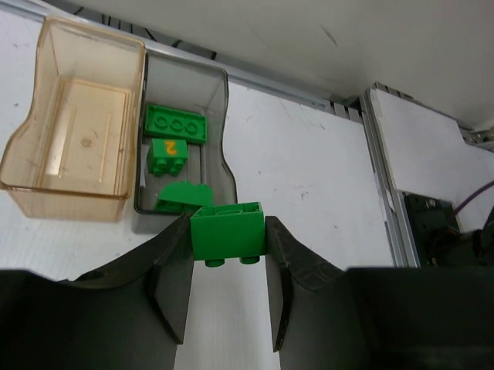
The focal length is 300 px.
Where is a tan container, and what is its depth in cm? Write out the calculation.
Pixel: (67, 166)
Edges: (60, 218), (86, 25)
Span in the image = sqrt((86 - 60)**2 + (218 - 25)**2) = 195 px
Real span ~ 16.8 cm
Distance = focal length * real span / span in the image = 300 * 16.8 / 195 = 25.8 cm
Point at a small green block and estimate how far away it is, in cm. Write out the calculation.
Pixel: (227, 231)
Edges: (192, 238), (264, 232)
Span in the image = sqrt((264 - 192)**2 + (238 - 232)**2) = 72 px
Real span ~ 3.1 cm
Distance = focal length * real span / span in the image = 300 * 3.1 / 72 = 12.9 cm
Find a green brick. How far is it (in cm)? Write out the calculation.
Pixel: (167, 154)
Edges: (147, 157), (187, 157)
Span in the image = 187 - 147 = 40 px
Real span ~ 3.8 cm
Distance = focal length * real span / span in the image = 300 * 3.8 / 40 = 28.5 cm
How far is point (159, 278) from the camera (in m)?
0.09
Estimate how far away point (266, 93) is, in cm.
41.7
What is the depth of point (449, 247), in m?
0.38
